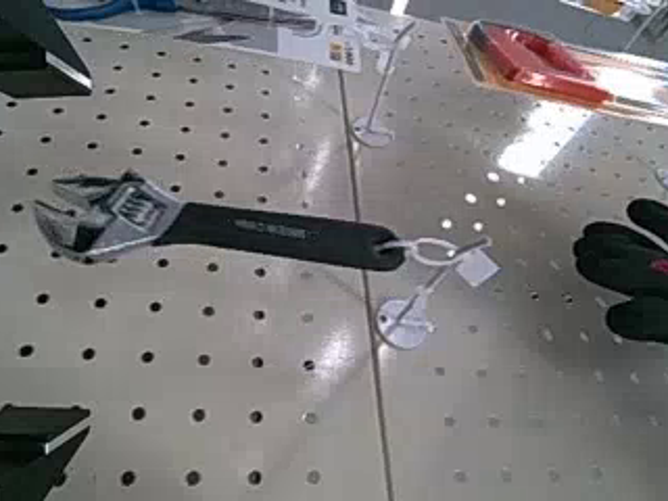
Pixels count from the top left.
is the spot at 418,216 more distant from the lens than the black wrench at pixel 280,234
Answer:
yes
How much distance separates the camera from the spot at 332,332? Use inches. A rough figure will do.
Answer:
11 in
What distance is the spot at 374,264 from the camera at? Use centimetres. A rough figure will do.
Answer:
20 cm
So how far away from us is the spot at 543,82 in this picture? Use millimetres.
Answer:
314 mm
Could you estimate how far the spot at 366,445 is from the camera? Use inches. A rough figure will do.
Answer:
9 in
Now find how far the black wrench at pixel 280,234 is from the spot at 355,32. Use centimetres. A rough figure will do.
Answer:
18 cm
